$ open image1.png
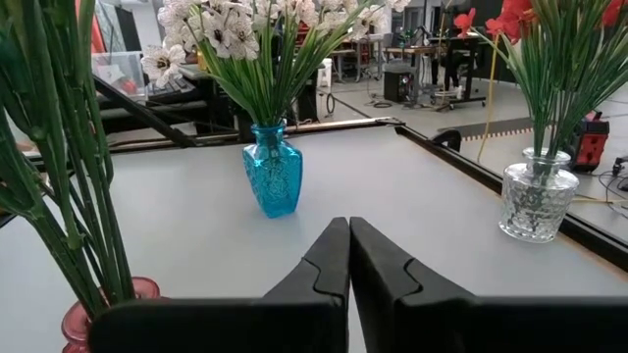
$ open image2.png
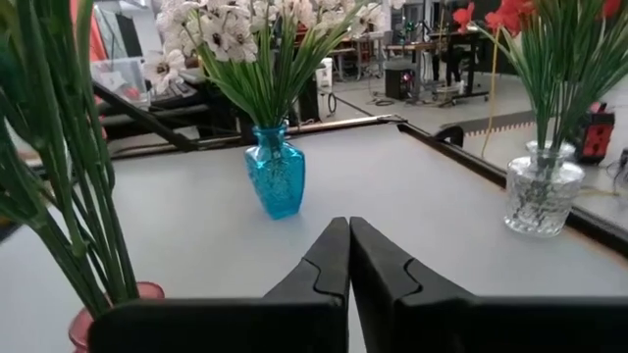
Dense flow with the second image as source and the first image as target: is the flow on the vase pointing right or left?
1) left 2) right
1
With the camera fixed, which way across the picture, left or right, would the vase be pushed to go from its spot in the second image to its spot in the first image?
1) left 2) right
1
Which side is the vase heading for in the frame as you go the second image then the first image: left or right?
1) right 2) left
2
